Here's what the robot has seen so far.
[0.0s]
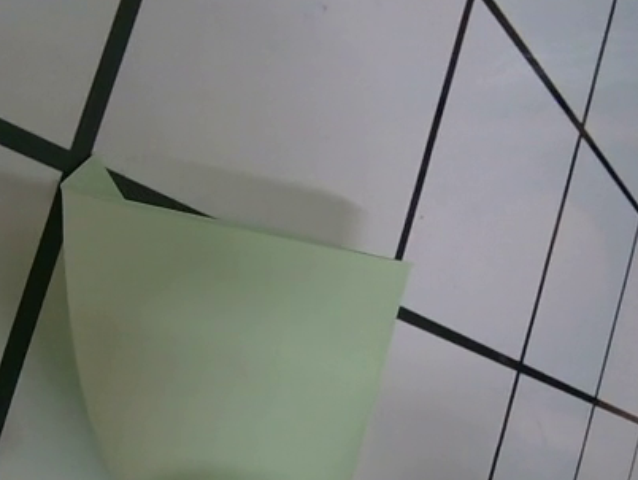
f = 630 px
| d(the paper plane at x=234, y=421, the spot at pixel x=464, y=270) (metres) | 0.107 |
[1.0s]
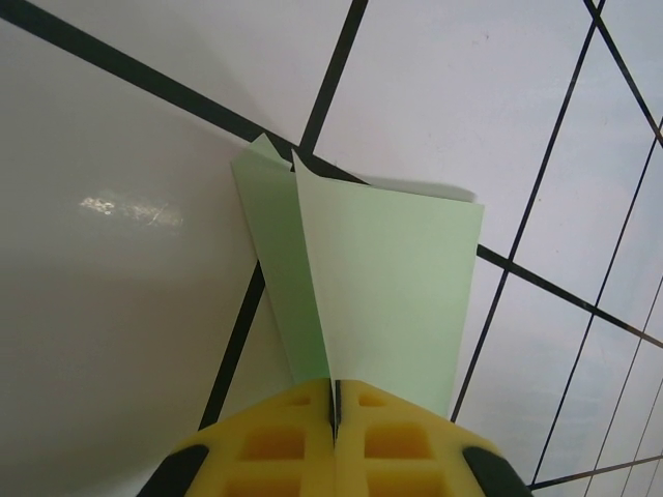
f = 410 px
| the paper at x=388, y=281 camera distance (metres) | 0.112 |
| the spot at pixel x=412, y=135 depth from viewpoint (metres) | 0.111 |
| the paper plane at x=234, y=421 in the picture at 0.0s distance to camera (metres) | 0.130 |
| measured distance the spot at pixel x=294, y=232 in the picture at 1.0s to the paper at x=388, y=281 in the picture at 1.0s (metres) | 0.034 |
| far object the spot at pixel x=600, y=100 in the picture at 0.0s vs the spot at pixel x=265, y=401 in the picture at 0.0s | spot at pixel x=600, y=100 in the picture at 0.0s |
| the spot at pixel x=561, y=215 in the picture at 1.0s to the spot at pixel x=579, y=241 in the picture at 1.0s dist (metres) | 0.026 |
